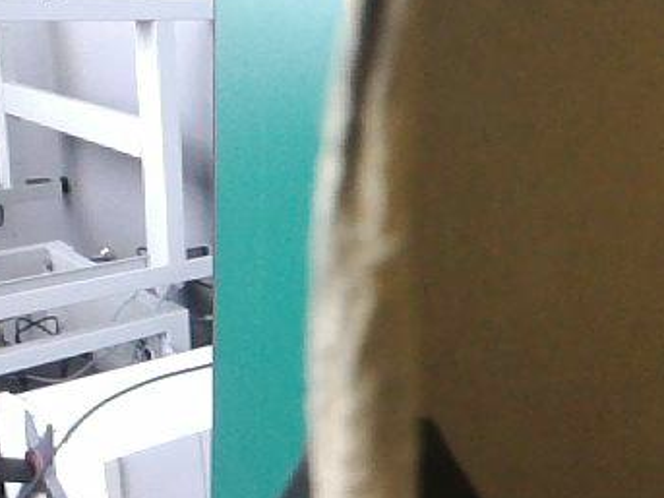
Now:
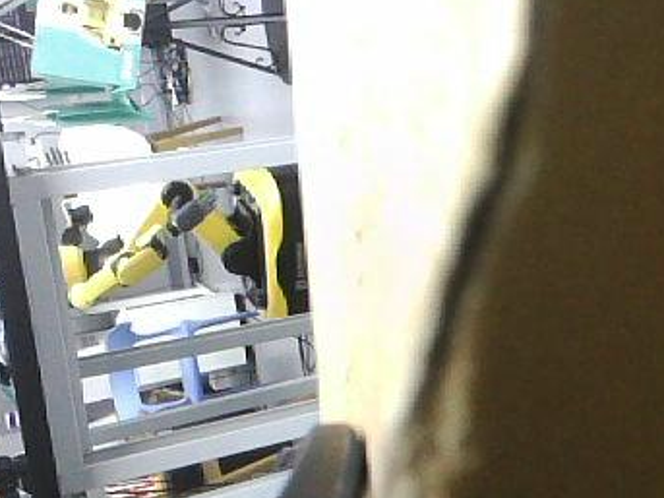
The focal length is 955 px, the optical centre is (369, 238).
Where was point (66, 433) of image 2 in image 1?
out of view
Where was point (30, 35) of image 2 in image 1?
out of view
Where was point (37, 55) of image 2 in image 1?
out of view
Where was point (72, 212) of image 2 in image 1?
out of view
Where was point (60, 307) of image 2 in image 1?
out of view
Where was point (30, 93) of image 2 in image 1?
out of view
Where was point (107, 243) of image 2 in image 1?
out of view
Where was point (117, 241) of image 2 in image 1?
out of view
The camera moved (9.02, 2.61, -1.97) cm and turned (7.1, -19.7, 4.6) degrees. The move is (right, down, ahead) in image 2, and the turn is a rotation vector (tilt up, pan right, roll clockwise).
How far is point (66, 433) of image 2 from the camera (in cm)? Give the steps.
Match in image 1: out of view, so can't triangulate
Estimated depth ≈ 209.8 cm
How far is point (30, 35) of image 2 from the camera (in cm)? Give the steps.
Match in image 1: out of view, so can't triangulate
Estimated depth ≈ 347.9 cm
